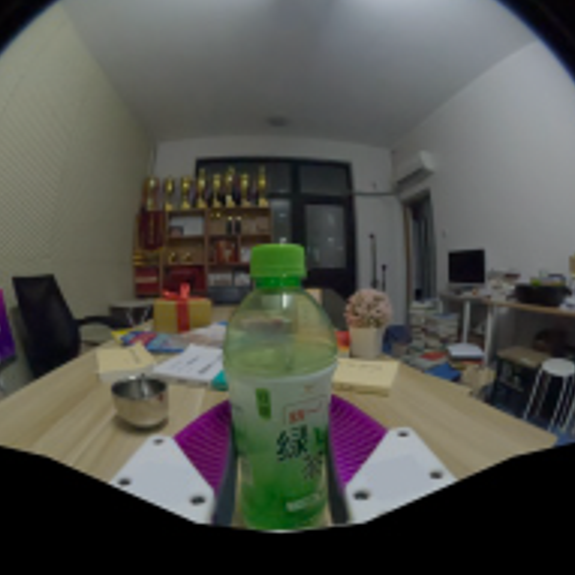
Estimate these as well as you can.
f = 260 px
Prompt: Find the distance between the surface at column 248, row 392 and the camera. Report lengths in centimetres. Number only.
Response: 9.6

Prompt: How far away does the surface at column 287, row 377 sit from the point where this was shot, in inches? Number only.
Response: 3.6

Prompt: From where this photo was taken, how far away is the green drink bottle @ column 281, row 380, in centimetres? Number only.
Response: 9.2

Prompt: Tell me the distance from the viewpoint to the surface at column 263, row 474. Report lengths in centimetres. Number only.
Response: 10.0

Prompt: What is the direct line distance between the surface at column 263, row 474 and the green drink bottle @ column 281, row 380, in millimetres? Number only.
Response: 55

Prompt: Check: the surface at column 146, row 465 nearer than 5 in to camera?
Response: yes

